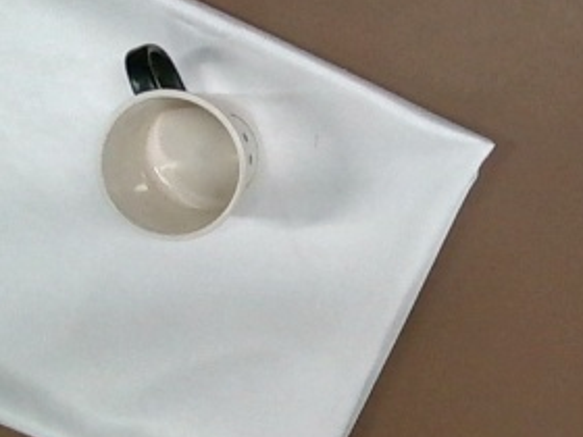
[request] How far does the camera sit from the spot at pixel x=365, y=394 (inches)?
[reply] 24.2 in
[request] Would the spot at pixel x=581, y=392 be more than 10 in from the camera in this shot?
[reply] yes
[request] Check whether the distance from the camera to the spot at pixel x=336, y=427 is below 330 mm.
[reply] no
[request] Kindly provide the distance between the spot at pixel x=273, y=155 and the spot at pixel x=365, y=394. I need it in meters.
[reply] 0.193 m
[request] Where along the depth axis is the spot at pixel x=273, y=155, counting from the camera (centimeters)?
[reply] 59.5 cm
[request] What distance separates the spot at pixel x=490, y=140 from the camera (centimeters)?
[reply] 57.1 cm
